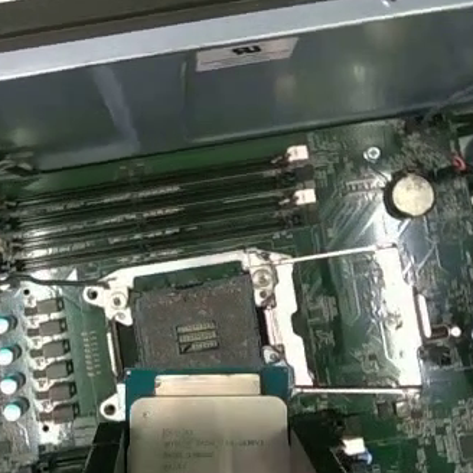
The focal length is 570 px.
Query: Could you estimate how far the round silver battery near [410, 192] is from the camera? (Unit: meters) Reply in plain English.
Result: The camera is separated from the round silver battery near [410, 192] by 0.27 meters.
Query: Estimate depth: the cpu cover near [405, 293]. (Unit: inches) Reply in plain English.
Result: Seen from the camera, the cpu cover near [405, 293] lies at a depth of 11 inches.
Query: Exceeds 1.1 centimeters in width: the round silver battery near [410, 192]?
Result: Yes.
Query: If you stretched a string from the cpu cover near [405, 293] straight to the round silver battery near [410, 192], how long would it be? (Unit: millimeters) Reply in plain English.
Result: Straight-line distance, the cpu cover near [405, 293] to the round silver battery near [410, 192]: 49 millimeters.
